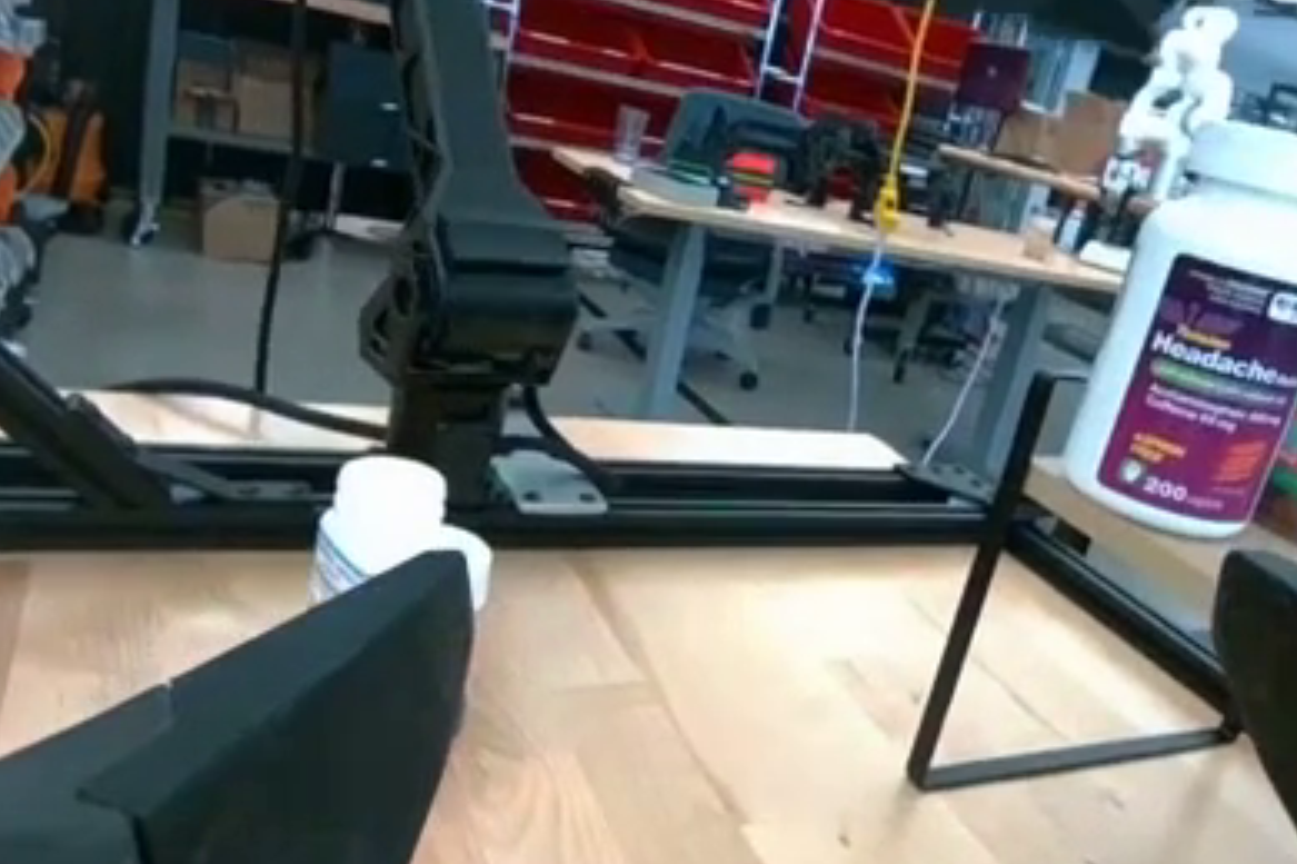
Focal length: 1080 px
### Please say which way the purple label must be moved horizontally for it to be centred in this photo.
Left.

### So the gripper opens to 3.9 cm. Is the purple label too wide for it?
Yes.

